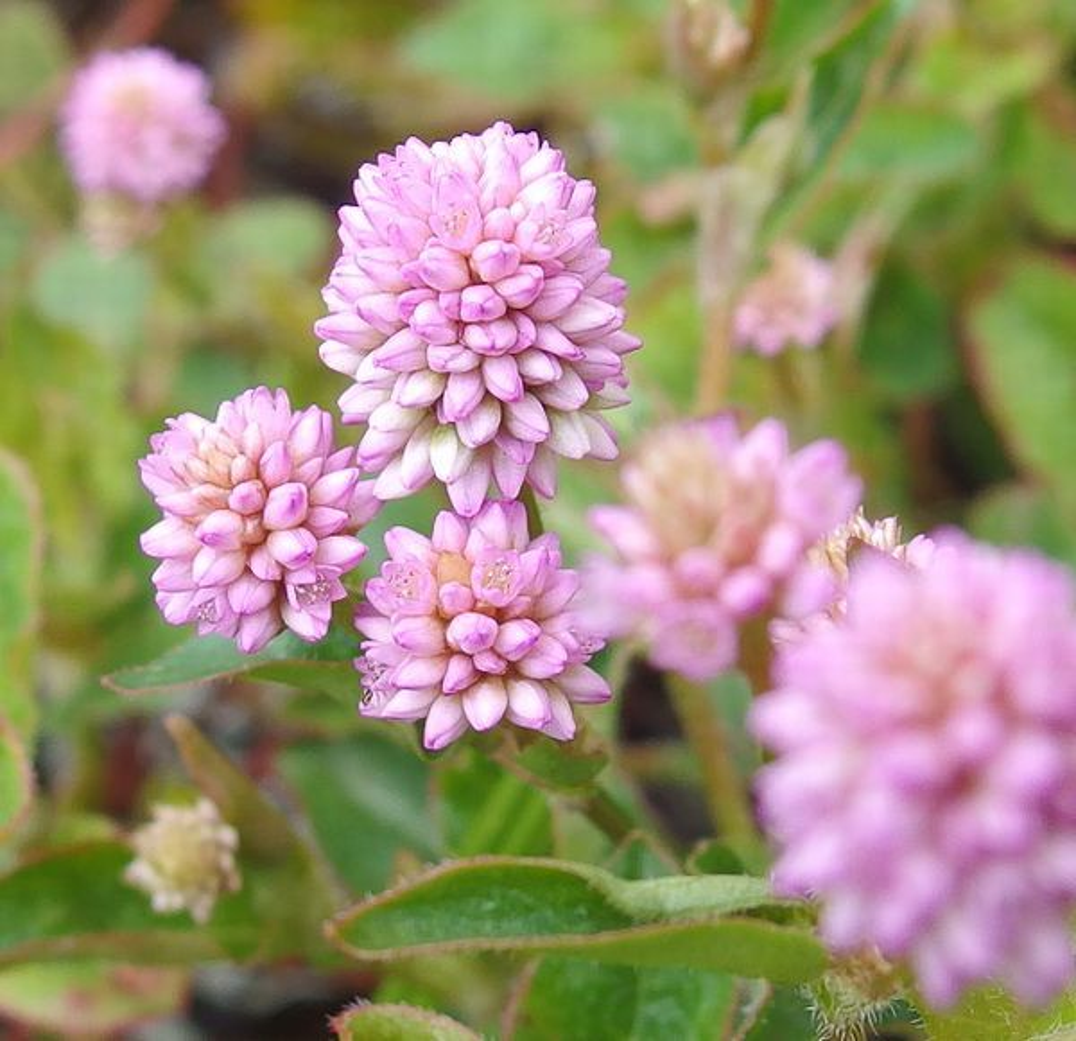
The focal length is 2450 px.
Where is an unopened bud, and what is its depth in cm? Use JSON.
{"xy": [185, 858], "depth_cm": 8.6}
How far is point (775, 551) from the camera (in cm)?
6.4
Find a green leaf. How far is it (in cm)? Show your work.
Pixel: (580, 919)
Endpoints: (343, 912), (816, 941)
Size in the image = √((816 − 343)² + (941 − 912)²) = 474 px
Real size ≈ 1.4 cm
Distance = focal length × real size ÷ size in the image = 2450 × 1.4 ÷ 474 = 7.2 cm
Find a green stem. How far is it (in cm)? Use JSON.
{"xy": [712, 760], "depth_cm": 9.7}
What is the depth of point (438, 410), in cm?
7.2
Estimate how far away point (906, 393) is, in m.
0.115
